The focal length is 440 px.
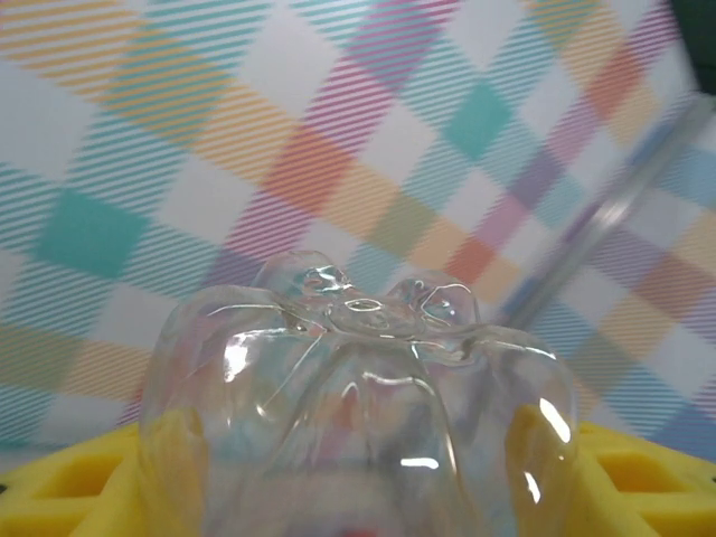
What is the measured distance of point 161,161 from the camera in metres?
0.450

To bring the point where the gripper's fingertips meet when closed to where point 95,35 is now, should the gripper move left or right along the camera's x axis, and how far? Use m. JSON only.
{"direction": "left", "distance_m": 0.220}

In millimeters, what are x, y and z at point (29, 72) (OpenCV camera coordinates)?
(-271, -167, 366)

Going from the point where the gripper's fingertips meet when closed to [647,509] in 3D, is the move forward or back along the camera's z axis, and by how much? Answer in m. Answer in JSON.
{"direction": "back", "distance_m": 0.037}

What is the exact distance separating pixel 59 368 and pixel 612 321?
84.7cm

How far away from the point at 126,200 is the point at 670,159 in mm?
869

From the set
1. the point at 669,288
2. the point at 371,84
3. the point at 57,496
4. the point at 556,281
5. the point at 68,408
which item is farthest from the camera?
the point at 556,281

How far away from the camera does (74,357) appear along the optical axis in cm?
52.6

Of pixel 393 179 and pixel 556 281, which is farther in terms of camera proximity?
pixel 556 281

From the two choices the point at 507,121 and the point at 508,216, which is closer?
the point at 507,121

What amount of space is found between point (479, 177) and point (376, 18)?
0.280m

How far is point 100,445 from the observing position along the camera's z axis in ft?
0.245

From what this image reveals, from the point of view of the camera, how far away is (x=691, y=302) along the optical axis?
0.693 m

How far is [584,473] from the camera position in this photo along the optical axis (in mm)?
65

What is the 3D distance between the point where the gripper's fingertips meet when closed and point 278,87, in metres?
0.438

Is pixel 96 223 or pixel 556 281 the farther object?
pixel 556 281

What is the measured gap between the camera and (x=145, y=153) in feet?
1.442

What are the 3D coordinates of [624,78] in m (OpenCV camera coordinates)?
(0.423, -0.296, 0.672)

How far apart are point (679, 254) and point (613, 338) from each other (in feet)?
0.571

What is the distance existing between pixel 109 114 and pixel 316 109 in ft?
0.681

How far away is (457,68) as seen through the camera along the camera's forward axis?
539 mm

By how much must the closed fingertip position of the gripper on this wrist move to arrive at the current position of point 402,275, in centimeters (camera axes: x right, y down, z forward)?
(7.9, -2.6, 60.2)

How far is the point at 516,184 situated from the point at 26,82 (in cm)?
62.8

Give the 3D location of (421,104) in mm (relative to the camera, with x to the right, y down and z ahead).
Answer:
(86, -205, 544)

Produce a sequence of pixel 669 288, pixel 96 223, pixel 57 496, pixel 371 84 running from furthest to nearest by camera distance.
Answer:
pixel 669 288 → pixel 371 84 → pixel 96 223 → pixel 57 496

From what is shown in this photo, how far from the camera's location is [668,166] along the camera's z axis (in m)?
0.775

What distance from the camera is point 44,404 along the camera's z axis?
1.777 ft
